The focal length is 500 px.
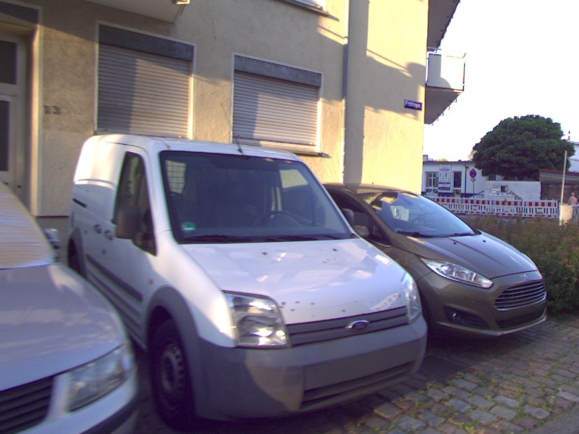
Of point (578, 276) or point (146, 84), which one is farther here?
point (146, 84)

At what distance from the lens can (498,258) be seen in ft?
14.4

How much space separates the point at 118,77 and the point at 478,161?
3405 centimetres

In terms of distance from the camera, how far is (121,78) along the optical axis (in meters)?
8.24

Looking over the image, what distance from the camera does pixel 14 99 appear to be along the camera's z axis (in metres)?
7.93

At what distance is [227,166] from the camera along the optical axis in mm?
4040

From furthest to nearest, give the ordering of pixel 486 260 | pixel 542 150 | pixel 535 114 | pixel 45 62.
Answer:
1. pixel 535 114
2. pixel 542 150
3. pixel 45 62
4. pixel 486 260

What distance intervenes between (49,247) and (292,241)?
1.47 m

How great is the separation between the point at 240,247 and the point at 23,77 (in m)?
6.31

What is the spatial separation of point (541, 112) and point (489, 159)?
542 centimetres

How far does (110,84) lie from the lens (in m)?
8.16

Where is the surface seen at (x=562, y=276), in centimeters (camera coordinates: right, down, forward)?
(333, 71, 572)

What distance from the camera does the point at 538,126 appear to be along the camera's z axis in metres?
33.6

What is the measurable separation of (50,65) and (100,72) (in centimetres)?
70

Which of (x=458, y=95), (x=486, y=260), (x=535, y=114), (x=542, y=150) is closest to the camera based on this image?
(x=486, y=260)

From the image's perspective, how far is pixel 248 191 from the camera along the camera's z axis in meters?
5.14

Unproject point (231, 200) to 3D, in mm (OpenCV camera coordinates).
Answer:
(-548, -156, 4955)

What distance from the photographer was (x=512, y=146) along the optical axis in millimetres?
33598

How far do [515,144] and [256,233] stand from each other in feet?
113

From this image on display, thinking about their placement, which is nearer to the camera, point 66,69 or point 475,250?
point 475,250

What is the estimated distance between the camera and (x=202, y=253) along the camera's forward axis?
10.2 ft

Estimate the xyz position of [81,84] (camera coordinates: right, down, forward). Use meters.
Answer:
(-3.05, -1.91, 7.82)

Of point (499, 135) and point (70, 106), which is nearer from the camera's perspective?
point (70, 106)
